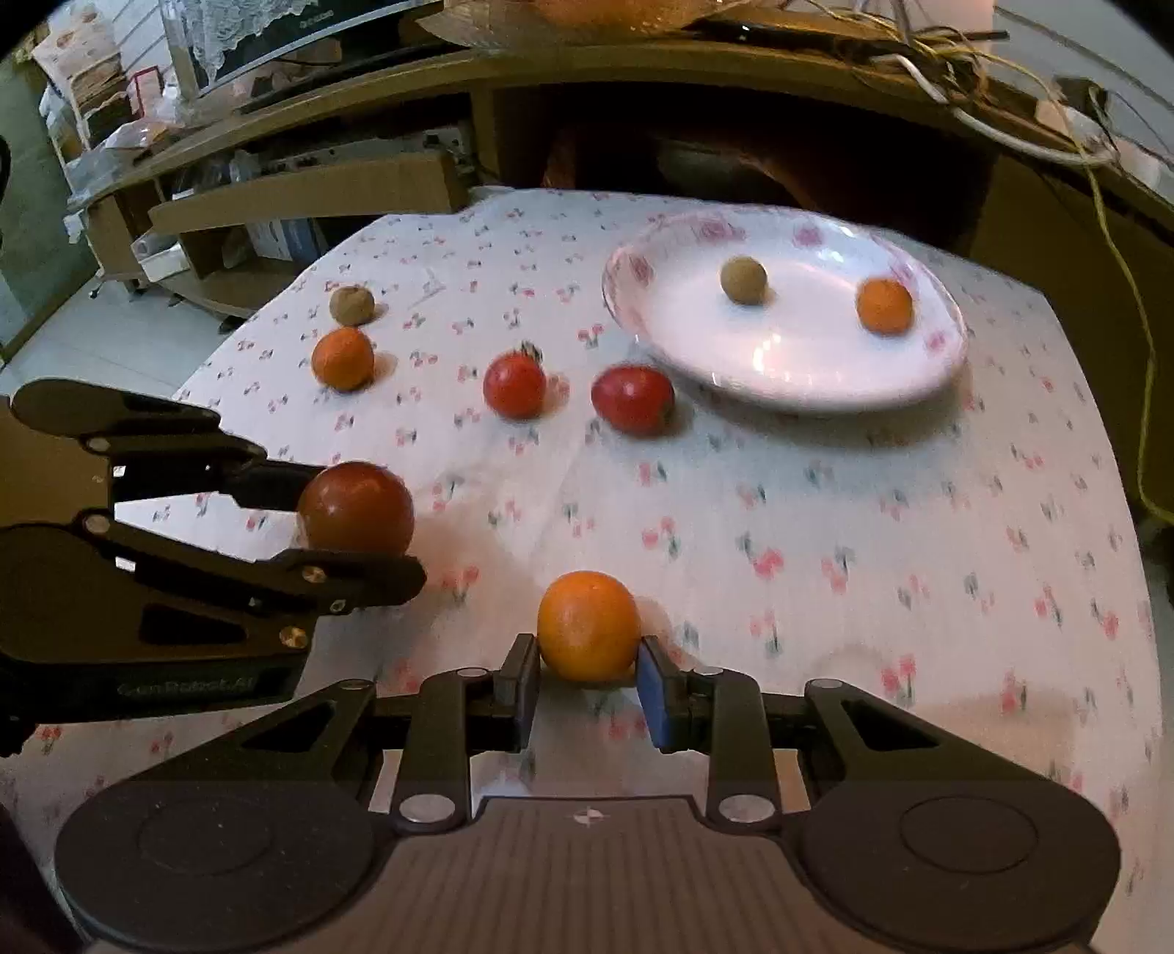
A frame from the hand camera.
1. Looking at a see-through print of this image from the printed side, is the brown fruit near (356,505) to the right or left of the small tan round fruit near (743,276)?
Left
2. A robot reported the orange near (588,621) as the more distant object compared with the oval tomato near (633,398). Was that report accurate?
No
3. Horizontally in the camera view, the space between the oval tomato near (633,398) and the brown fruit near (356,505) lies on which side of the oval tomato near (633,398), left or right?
Left
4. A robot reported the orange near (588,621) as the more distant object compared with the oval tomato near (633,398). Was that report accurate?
No
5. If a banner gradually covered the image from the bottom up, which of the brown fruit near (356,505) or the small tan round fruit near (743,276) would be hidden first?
The brown fruit
